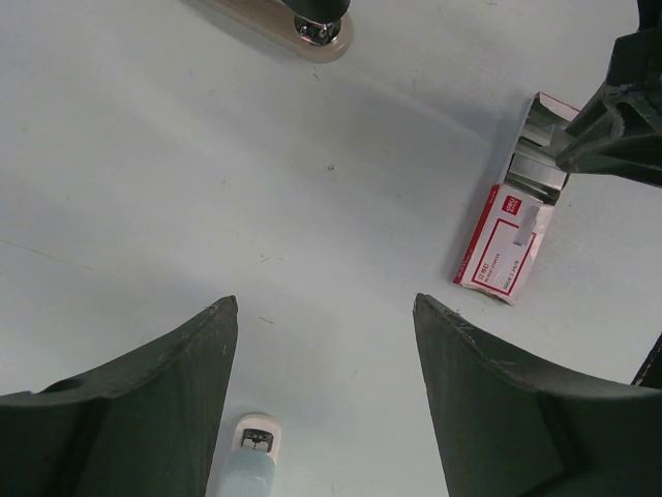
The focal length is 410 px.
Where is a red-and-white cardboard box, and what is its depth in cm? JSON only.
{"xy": [498, 263], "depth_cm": 24.7}
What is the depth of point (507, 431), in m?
0.075
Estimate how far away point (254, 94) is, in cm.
24.6
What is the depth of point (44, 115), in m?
0.241
